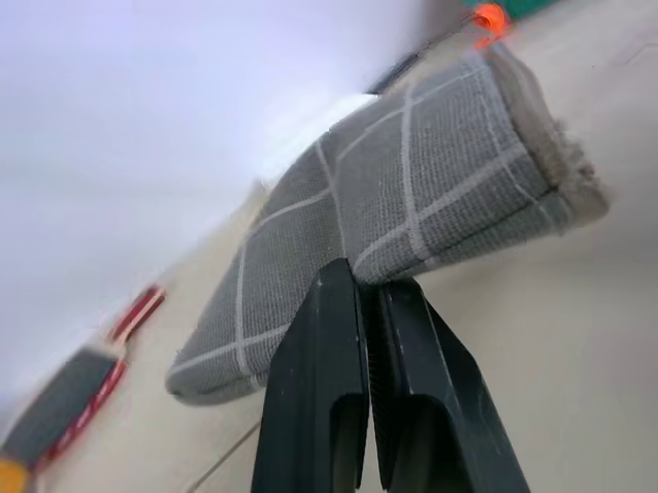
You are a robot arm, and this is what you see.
1. I want to know how far the pouch seen at column 411, row 195 is from the camera.
[A] 3.8cm
[B] 8.0cm
[B]
2. The spot at pixel column 131, row 363 is how far from the camera?
[A] 100.8cm
[B] 43.0cm
[C] 154.3cm
[D] 65.8cm
[B]
3. Depth ordering question: the spot at pixel column 453, row 122 in front of the spot at pixel column 221, row 326 relative to the camera?
[A] No
[B] Yes
[B]
4. Figure out whether the spot at pixel column 501, row 228 or the spot at pixel column 648, row 59 is nearer the camera.
[A] the spot at pixel column 501, row 228
[B] the spot at pixel column 648, row 59
[A]
5. What's the distance from my viewpoint to the spot at pixel column 389, row 257?
[A] 2.6cm
[B] 7.8cm
[C] 4.5cm
[B]
6. Tell me how far into the scene the spot at pixel column 402, row 109 sits, measured from the camera.
[A] 5.5cm
[B] 2.8cm
[C] 10.8cm
[C]
7. How far apart are the spot at pixel column 453, row 122 and the spot at pixel column 402, row 109 in real space, point to point?
[A] 2.8cm
[B] 1.5cm
[A]
